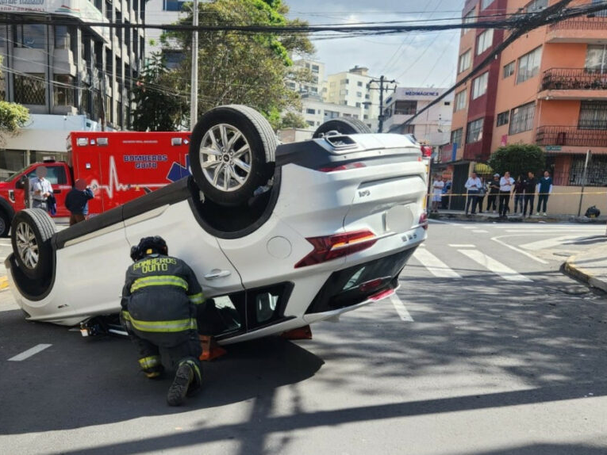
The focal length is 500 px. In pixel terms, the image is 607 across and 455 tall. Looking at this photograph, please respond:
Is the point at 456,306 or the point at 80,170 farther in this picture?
the point at 80,170

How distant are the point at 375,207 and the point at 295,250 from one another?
68 centimetres

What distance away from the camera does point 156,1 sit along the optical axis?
174 ft

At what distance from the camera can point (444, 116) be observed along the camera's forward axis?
234ft

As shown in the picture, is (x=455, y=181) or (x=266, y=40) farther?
(x=455, y=181)

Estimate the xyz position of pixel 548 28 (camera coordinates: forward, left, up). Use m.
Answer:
(26.25, -12.51, 10.17)

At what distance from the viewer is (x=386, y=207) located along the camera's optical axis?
3789mm

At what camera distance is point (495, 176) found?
2171cm

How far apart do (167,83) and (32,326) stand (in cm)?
2694

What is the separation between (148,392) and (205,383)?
0.45 metres

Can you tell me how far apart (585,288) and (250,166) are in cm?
668

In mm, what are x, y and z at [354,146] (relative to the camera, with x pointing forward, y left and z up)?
(3568, -357, 577)

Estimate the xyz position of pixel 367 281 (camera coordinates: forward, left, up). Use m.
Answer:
(3.95, -0.50, -0.43)

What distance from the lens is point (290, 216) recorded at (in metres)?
3.51

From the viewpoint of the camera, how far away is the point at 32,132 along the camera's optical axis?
27.2 metres

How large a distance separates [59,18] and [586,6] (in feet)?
85.1

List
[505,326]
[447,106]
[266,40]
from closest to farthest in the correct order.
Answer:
[505,326], [266,40], [447,106]

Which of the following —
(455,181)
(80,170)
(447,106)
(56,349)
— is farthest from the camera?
(447,106)

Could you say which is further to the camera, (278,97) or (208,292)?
(278,97)

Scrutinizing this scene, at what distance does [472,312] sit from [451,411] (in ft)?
9.61

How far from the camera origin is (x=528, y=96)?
28.2 m

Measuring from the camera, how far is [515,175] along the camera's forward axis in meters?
23.4

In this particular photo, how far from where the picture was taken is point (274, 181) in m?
3.57
